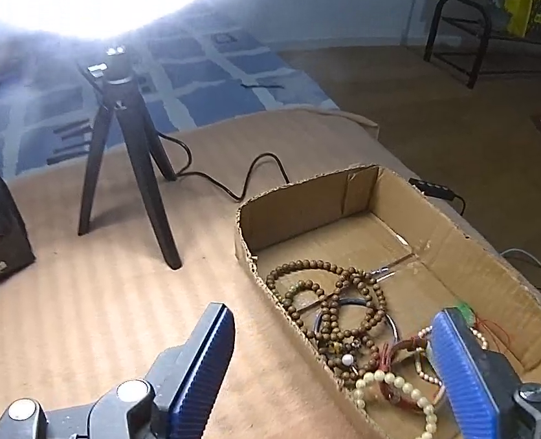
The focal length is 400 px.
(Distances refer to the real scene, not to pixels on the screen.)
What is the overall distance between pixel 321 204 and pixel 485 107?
1437 mm

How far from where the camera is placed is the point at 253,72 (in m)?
0.75

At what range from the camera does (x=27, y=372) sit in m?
0.28

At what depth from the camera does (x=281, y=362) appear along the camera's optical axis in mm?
304

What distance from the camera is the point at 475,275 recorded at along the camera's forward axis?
12.71 inches

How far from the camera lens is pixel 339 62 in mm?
1691

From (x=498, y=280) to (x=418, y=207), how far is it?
0.349 feet

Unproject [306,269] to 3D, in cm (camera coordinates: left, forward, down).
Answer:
(-3.2, 36.4, 4.5)

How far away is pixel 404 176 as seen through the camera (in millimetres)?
513

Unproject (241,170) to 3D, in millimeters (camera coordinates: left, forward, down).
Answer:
(36, 488, -60)

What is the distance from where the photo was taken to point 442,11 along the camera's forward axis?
1.75 meters

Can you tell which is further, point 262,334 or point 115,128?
point 115,128

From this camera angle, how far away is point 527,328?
277mm

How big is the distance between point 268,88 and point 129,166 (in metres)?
0.32

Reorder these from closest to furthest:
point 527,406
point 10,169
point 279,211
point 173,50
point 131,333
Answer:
point 527,406 < point 131,333 < point 279,211 < point 10,169 < point 173,50

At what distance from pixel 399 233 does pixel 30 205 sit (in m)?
0.43

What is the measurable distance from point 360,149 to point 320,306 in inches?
11.15

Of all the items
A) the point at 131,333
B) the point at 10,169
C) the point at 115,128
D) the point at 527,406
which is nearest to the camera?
the point at 527,406

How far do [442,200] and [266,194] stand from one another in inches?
10.18

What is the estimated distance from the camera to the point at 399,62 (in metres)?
1.75

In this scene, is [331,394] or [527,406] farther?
[331,394]

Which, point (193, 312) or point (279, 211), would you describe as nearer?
point (193, 312)

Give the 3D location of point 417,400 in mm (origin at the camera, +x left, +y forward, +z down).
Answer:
(-99, 247, 129)
